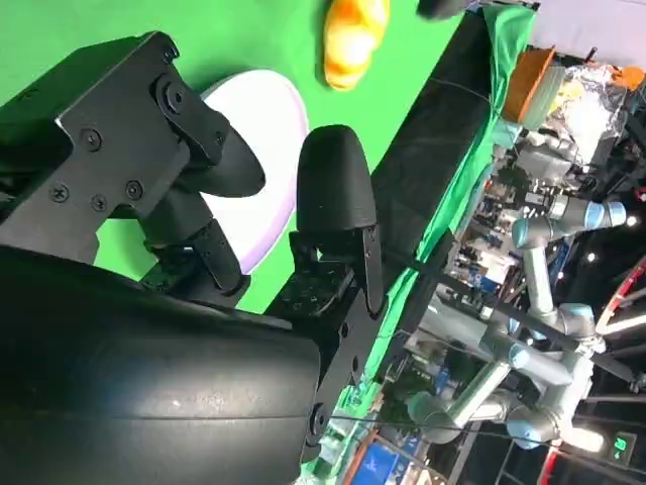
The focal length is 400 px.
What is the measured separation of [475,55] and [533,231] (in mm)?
541

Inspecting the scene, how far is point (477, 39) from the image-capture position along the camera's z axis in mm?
919

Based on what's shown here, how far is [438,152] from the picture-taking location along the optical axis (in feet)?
3.154

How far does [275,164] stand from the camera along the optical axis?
0.372 metres

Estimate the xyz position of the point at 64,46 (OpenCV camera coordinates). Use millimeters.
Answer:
(-111, -86, 168)

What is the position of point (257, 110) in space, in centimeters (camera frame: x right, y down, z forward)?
(-5.2, -10.8, 31.3)

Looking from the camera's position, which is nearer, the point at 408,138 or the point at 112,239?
the point at 112,239

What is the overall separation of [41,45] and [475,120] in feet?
3.138

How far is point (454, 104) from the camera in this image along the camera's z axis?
950 millimetres

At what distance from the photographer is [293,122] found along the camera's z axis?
0.353 meters

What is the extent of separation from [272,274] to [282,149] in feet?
0.568

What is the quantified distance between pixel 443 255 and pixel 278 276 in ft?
2.285

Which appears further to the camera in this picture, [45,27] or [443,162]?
[443,162]

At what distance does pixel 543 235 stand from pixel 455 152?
0.430m

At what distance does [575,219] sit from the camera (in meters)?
1.119

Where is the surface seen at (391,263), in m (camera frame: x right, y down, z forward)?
(0.164, 0.040, 0.955)

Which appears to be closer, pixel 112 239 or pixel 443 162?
pixel 112 239

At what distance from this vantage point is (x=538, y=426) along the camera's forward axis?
1.114 meters

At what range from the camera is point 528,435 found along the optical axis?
1.107 meters

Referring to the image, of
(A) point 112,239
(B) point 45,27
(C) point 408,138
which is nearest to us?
(B) point 45,27

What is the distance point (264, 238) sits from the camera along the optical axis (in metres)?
0.400

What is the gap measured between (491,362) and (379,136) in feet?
3.058

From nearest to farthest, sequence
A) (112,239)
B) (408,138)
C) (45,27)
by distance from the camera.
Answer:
(45,27) < (112,239) < (408,138)
